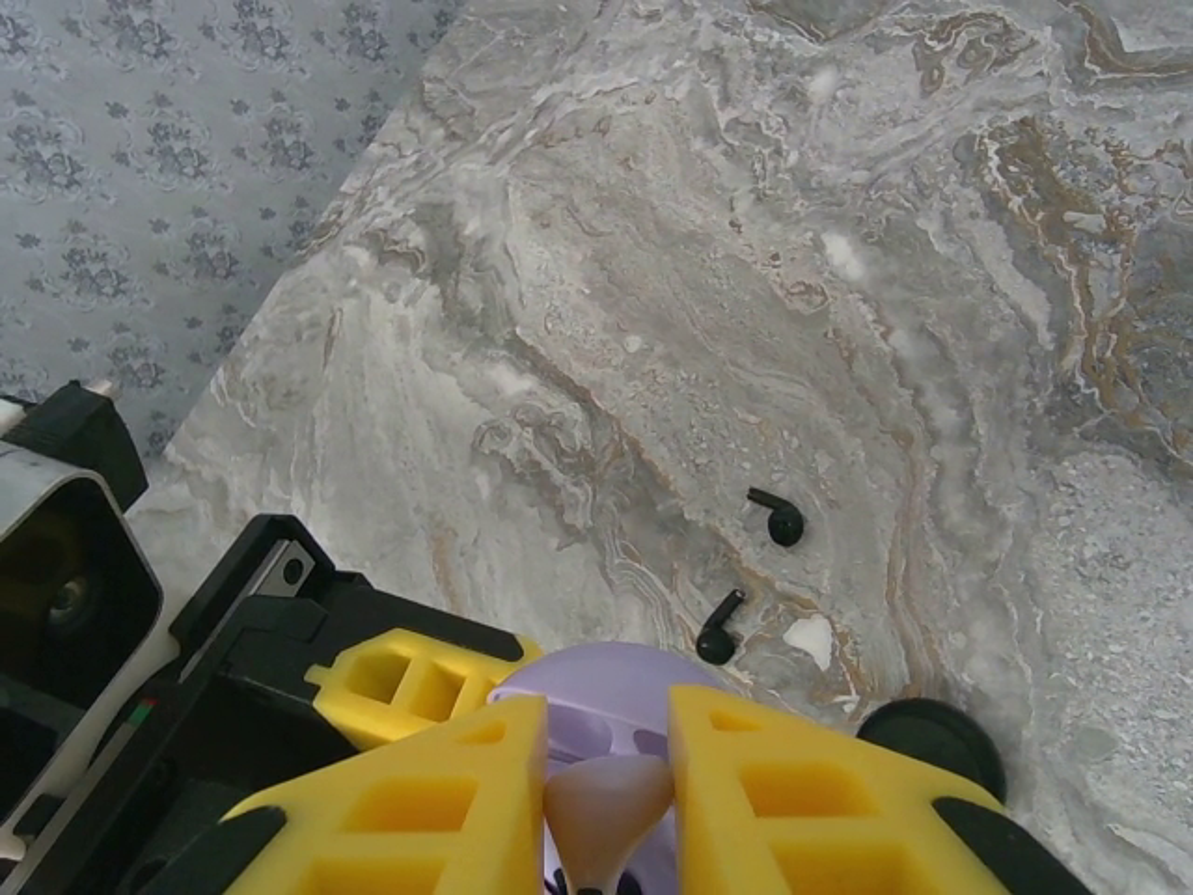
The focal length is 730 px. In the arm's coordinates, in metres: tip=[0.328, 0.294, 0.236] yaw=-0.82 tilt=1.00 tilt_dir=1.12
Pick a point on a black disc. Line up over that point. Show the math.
Black disc: pixel (929, 731)
Going straight down, the gripper lands at: (623, 726)
Error right in the picture ≈ 0.014 m
Error up in the picture ≈ 0.013 m
Picture right, in the arm's axes = (cos(yaw), sin(yaw)) = (cos(-0.82), sin(-0.82)) = (0.682, -0.731)
Picture up, in the arm's axes = (-sin(yaw), cos(yaw)) = (0.731, 0.682)
Move = error right × picture right + error up × picture up = 0.014 × (0.682, -0.731) + 0.013 × (0.731, 0.682) = (0.019, -0.001) m
New position = tip + move = (0.328, 0.294) + (0.019, -0.001) = (0.347, 0.293) m
Distance to move = √(0.019² + (-0.001)²) = 0.019 m
Lined up to begin with (within 0.02 m)? 0.019 < 0.02, so yes
